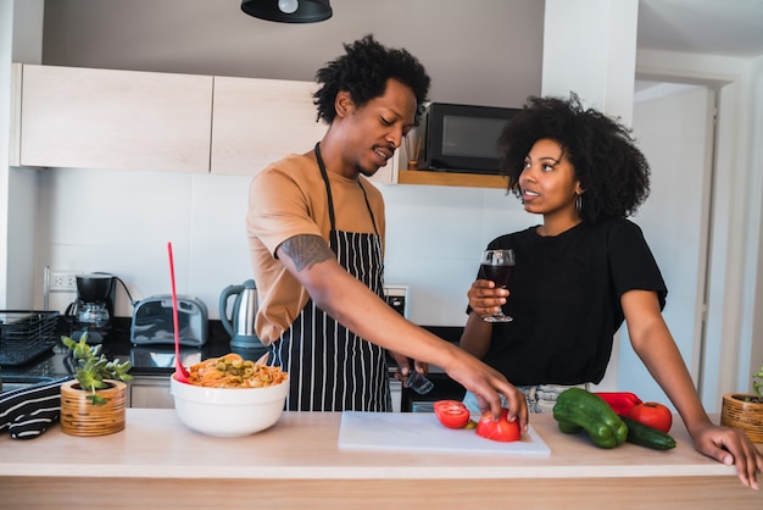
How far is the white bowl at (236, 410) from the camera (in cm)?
132.3
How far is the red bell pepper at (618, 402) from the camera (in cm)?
158.0
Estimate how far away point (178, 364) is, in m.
1.365
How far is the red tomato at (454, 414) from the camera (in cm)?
149.4
